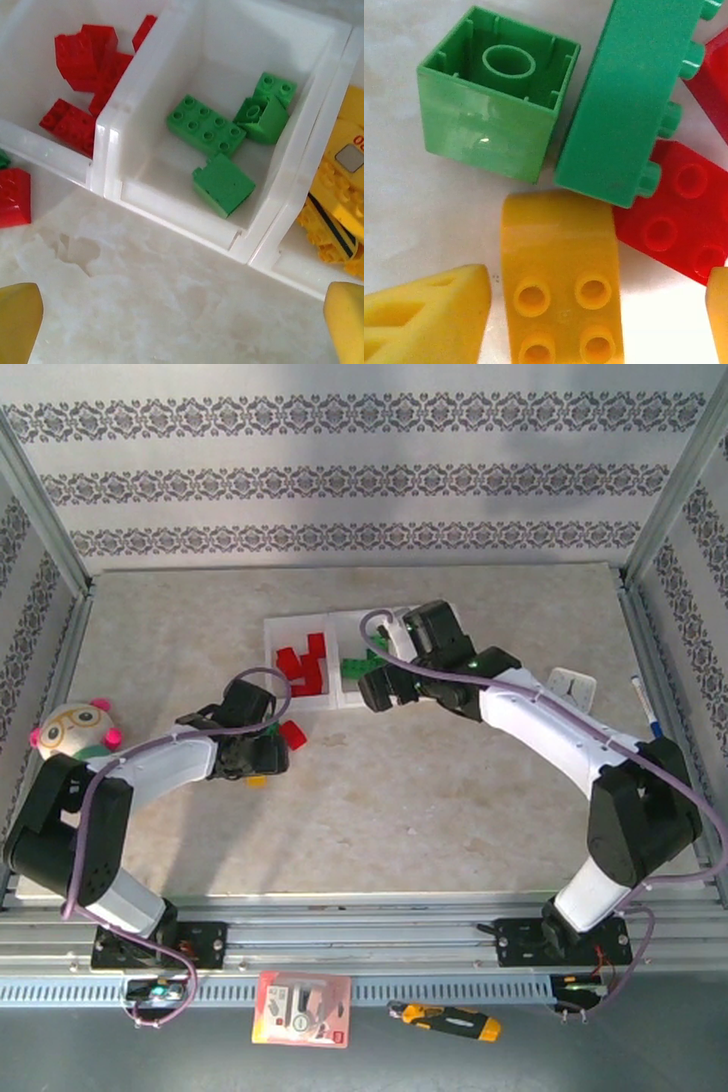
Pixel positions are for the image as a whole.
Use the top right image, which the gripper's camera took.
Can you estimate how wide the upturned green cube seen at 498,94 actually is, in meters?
Somewhere near 0.031 m.
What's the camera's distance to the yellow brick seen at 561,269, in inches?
Looks like 3.5 in.
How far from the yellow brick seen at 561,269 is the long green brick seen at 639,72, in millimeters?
They're about 54 mm apart.
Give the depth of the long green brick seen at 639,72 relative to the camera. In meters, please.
0.076 m.
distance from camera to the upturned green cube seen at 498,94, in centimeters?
Close to 7.3 cm.
